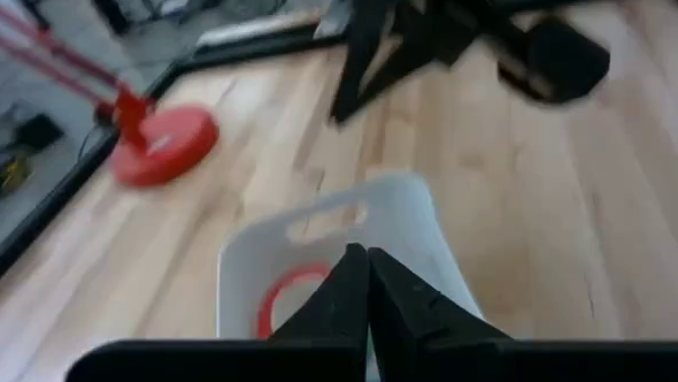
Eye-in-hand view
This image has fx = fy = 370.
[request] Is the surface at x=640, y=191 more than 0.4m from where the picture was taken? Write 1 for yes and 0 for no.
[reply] 0
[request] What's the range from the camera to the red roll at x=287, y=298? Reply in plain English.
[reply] It's about 0.239m away.
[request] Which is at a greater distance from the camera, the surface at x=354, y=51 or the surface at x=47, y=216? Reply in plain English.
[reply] the surface at x=47, y=216
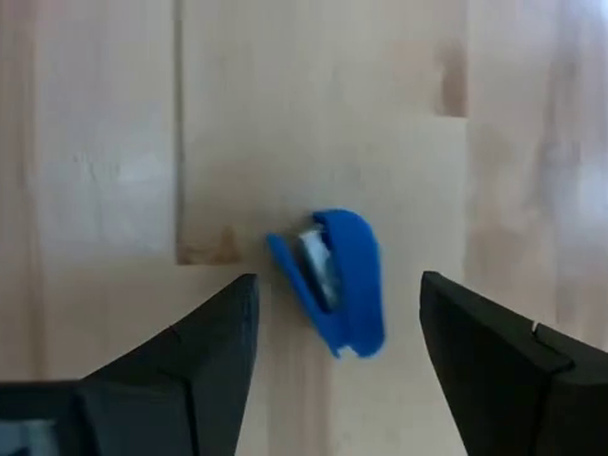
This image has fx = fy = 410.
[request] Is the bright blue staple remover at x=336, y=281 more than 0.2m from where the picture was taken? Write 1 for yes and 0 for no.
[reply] 0
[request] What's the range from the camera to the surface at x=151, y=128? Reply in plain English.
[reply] It's about 0.107m away.
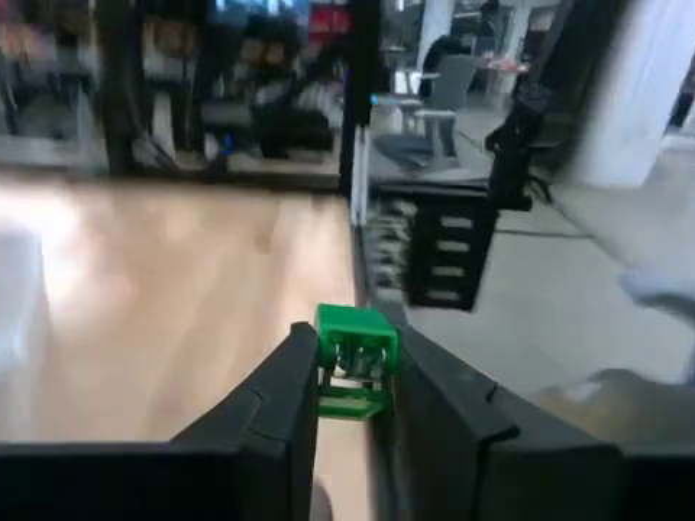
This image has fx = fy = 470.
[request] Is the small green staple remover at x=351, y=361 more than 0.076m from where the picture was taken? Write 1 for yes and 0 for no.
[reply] 1
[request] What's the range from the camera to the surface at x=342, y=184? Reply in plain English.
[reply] It's about 0.746m away.
